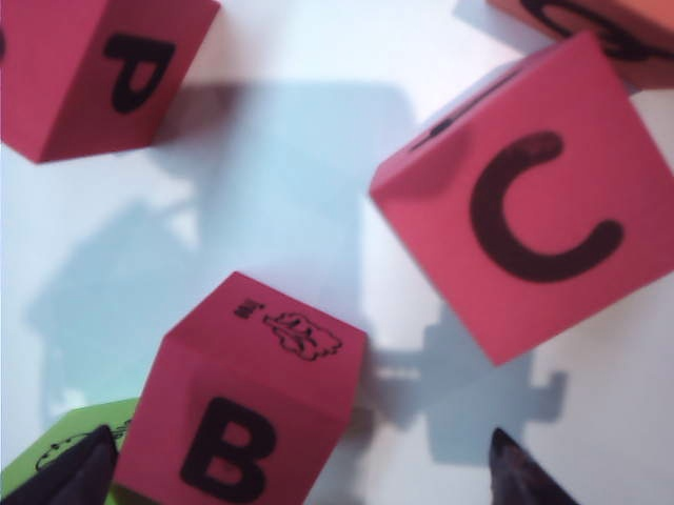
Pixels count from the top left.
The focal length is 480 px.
Q: In a left-right mirrored copy of the photo, which side of the pink-red cube located at (95, 68) is the pink-red block located at (530, 204) on, right or left?
1: right
2: left
A: 2
Q: Knock the pink-red block located at (530, 204) into the pink-red cube located at (95, 68): which way does the pink-red cube located at (95, 68) go on camera, right or left?
1: right
2: left
A: 2
Q: Stretching a string straight from the camera to each, which of the lime green block located at (74, 426) or the pink-red block located at (530, 204) needs less string?
1: the pink-red block
2: the lime green block
A: 1
Q: To push the lime green block located at (74, 426) off the farther of the photo's left and right edges, which side of it do I poke, left or right?
1: right
2: left
A: 2
Q: Swinging the camera to the right, is the lime green block located at (74, 426) lost from view later or earlier than the middle of the current shot?
1: earlier
2: later
A: 1
